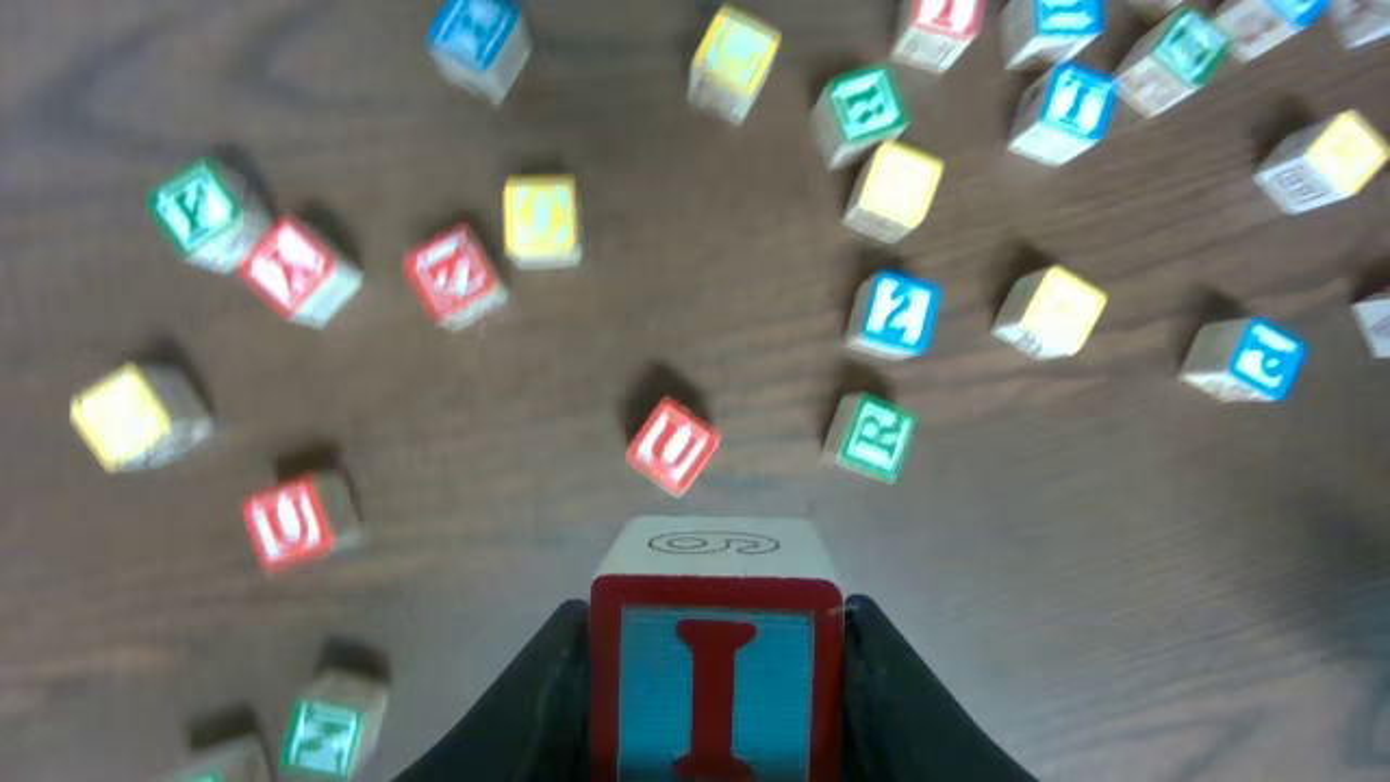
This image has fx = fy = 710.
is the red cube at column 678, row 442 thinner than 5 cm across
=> Yep.
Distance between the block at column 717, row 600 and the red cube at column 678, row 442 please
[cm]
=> About 22.0 cm.
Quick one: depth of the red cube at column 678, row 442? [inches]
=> About 11.8 in.
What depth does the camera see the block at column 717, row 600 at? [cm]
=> About 8.1 cm.
